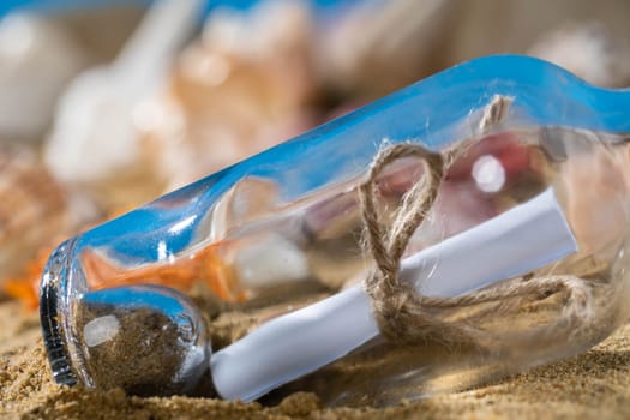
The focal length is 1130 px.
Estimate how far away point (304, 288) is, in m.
0.186
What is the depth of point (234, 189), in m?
0.184
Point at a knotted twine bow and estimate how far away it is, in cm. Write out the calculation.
Pixel: (405, 297)
Edge pixels: (361, 186), (546, 337)
Apparent size = √((546 - 361)² + (337 - 186)²) = 239 px
True size ≈ 3.7 cm
Depth = focal length × true size / apparent size = 1130 × 3.7 / 239 = 17.5 cm
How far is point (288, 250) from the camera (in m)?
0.186
